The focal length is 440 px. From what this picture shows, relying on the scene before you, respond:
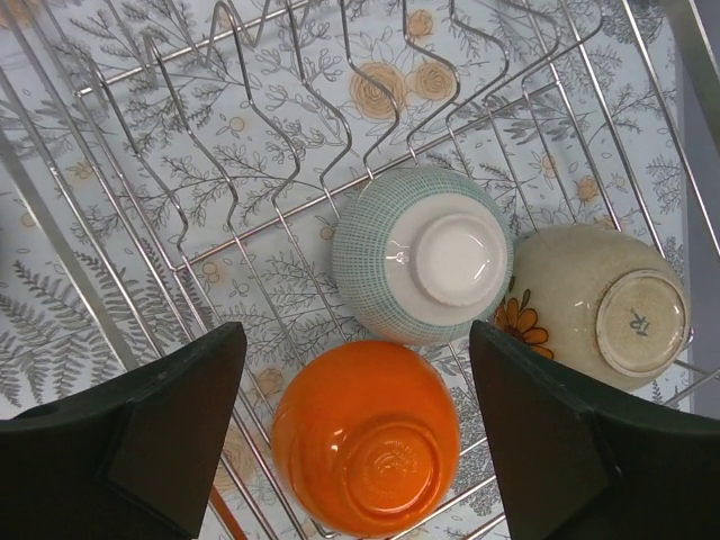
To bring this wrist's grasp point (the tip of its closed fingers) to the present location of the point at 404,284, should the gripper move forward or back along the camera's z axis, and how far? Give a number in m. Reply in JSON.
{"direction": "forward", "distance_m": 0.079}

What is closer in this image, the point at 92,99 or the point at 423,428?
the point at 423,428

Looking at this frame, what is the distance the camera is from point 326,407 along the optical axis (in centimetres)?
22.8

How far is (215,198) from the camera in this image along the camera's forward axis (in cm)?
27.9

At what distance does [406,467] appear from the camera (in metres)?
0.225

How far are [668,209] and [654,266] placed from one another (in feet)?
0.477

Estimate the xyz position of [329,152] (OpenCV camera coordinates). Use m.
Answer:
(-0.021, -0.081, 0.292)

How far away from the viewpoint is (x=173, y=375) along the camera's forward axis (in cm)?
9.5

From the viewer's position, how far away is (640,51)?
337mm

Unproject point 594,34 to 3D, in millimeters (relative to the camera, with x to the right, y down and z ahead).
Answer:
(174, -179, 325)

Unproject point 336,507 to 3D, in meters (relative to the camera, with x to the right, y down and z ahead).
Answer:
(-0.012, 0.119, 0.224)

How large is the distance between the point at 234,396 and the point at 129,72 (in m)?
0.230

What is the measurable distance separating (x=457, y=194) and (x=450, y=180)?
0.036 feet

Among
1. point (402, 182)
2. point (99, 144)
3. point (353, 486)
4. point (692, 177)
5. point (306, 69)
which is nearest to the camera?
point (353, 486)

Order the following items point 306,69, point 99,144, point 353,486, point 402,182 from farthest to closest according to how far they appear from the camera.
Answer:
point 306,69 → point 99,144 → point 402,182 → point 353,486

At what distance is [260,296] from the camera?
287mm

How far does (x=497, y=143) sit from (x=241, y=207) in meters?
0.185

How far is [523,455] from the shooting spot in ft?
0.327

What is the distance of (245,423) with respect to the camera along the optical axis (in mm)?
289

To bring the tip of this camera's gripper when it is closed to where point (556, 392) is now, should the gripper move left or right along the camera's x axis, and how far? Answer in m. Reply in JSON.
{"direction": "right", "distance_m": 0.040}

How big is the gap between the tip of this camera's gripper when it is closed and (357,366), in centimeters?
9.3

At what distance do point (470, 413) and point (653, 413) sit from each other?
0.262 meters

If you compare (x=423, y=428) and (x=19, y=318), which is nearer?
(x=423, y=428)

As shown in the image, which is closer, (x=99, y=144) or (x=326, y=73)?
(x=99, y=144)

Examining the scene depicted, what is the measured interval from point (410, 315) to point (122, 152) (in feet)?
0.653

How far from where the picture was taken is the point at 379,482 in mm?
222

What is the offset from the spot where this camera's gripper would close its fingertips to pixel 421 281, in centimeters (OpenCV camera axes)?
(3.2, -1.6, 7.3)
